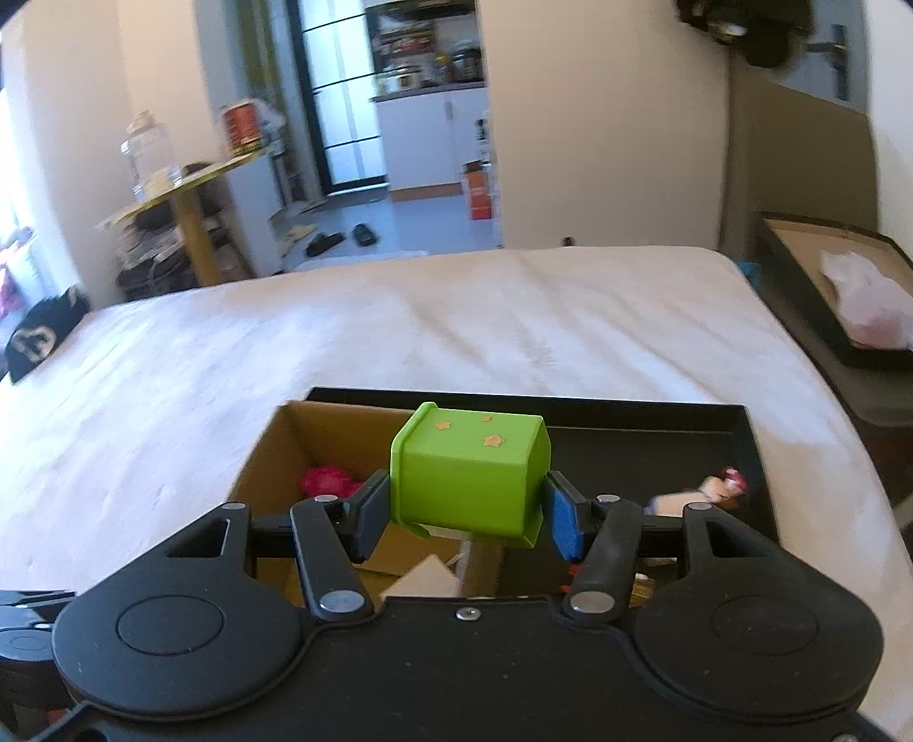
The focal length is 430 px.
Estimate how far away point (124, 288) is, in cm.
119.4
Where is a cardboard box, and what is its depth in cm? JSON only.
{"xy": [306, 434], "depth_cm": 28.0}
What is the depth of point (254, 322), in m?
0.595
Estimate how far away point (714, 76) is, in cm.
102.0
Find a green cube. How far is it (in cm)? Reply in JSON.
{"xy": [464, 470], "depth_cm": 11.8}
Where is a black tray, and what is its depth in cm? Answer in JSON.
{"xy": [635, 452], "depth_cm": 32.0}
